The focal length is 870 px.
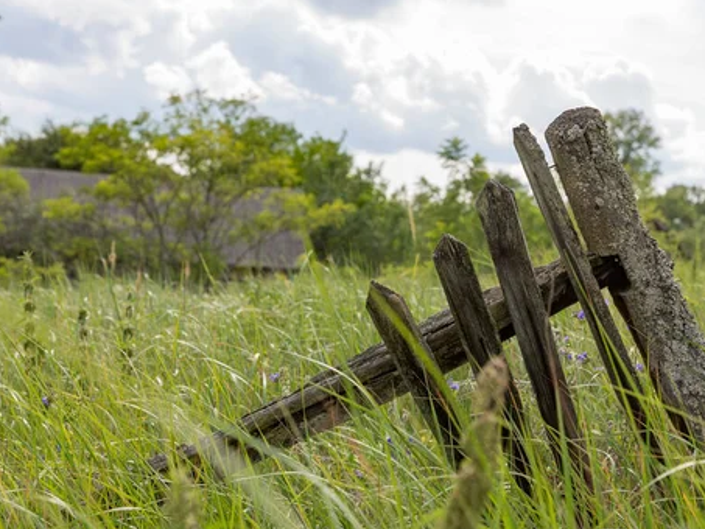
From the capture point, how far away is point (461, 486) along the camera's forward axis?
1.01 meters

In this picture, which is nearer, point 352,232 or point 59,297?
point 59,297

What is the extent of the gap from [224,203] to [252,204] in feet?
25.7

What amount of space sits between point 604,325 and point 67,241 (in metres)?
22.2

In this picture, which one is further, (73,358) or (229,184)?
(229,184)

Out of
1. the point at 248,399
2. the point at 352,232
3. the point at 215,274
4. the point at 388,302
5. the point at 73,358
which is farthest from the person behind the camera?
the point at 352,232

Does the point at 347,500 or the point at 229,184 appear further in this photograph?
the point at 229,184

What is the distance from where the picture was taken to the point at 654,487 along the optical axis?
90.4 inches

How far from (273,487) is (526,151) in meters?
1.23

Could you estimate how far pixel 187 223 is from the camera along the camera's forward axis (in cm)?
2118

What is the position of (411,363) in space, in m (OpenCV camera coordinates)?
(0.16, 0.27, 2.39)

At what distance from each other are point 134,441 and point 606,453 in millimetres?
1469

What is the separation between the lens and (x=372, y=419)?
103 inches

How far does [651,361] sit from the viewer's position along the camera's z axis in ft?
8.34

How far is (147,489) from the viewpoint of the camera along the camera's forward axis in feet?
8.90

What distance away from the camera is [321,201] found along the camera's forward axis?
2849 cm

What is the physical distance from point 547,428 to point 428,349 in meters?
0.39

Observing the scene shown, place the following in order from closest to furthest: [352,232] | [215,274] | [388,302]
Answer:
[388,302] < [215,274] < [352,232]

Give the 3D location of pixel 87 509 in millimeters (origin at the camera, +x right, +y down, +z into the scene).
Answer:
(-698, 648, 2324)

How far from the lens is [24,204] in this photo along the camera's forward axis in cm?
2598

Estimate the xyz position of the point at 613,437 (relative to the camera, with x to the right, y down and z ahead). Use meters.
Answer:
(0.85, 0.56, 2.78)

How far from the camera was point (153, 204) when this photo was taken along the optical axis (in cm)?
2135

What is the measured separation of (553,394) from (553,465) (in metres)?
0.22
